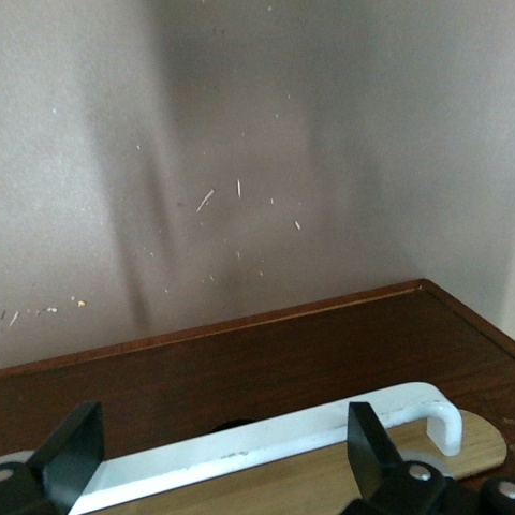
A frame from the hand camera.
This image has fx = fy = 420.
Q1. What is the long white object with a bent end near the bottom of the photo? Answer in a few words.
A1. A white bar handle

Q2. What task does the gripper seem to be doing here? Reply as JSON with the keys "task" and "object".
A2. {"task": "reaching for or grasping a handle", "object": "white bar handle"}

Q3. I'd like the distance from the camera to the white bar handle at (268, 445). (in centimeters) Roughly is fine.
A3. 15 cm

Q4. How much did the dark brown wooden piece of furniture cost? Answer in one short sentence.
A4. I can't tell its price from the photo.

